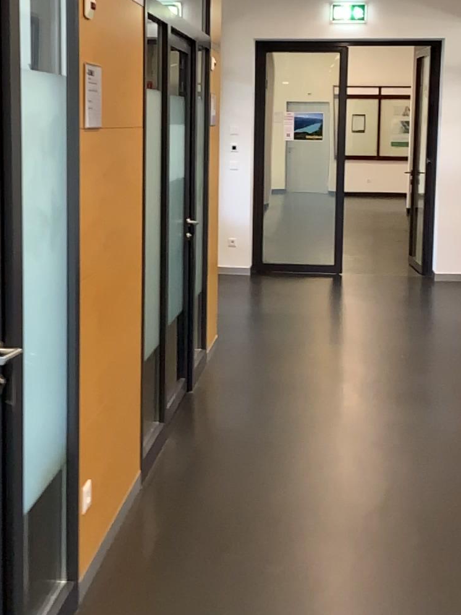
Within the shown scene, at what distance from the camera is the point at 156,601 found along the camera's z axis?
3358 mm

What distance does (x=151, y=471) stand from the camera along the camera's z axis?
4507mm

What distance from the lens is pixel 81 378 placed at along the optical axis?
3.53 meters

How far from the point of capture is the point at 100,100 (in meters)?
3.47

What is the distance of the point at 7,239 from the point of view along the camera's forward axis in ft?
8.52

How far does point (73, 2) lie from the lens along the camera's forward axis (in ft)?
9.80

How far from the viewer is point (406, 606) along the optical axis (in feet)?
11.0

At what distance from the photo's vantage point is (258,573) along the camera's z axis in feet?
11.7

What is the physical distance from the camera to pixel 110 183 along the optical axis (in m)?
3.63
